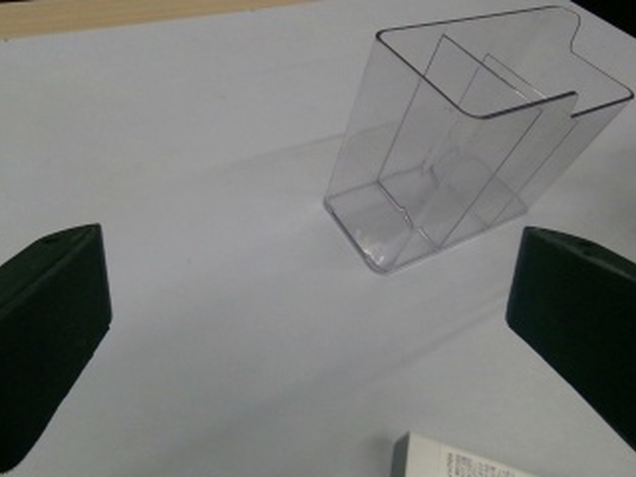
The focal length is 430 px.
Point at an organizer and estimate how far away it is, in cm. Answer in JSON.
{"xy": [460, 152], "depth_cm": 16.2}
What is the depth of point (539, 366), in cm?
21.1
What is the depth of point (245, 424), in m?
0.17
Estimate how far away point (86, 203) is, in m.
0.23
